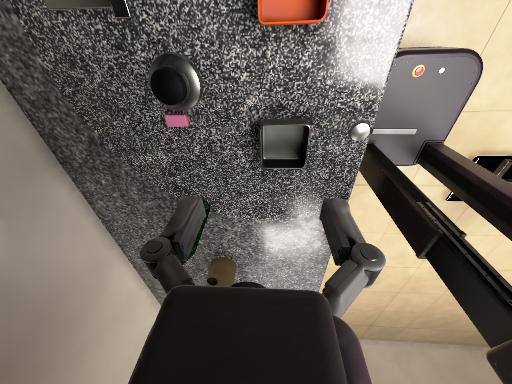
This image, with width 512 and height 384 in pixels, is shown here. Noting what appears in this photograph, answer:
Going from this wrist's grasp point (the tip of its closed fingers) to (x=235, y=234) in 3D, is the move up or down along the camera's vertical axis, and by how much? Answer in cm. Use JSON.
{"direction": "down", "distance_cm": 13.1}

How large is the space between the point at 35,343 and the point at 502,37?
7.080 ft

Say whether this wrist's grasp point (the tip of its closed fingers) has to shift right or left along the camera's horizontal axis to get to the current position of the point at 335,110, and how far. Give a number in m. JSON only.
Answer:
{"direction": "right", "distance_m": 0.158}

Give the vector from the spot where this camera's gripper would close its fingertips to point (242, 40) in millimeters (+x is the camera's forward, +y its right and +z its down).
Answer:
(223, -27, -270)

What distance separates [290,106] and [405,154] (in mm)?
1046

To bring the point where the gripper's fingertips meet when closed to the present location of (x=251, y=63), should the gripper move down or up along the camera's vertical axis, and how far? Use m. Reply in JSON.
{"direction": "up", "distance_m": 0.243}

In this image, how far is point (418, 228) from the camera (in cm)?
64.2

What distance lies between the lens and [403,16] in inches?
12.30

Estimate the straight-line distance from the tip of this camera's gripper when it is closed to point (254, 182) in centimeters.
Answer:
40.3

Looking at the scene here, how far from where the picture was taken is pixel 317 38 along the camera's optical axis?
0.335 metres

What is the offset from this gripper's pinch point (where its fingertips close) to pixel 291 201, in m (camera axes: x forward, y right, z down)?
(0.433, 0.096, 0.018)

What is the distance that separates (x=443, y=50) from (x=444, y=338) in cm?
456.8

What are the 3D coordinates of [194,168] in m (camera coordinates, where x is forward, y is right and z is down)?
(0.506, -0.157, -0.060)

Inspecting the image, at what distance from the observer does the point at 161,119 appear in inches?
17.10

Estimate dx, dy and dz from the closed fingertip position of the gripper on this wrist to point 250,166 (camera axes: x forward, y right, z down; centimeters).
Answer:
(37.3, -1.7, -7.2)

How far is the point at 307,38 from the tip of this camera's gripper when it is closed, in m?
0.355

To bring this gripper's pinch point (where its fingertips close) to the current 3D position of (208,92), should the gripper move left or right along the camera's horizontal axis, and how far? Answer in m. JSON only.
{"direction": "left", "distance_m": 0.098}

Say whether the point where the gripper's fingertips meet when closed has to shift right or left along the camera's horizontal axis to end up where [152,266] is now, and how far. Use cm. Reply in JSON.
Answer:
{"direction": "left", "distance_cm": 4.8}

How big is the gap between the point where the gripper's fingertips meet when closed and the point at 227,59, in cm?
35.1

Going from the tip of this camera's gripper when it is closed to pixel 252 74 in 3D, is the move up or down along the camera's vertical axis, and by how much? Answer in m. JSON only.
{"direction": "up", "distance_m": 0.229}
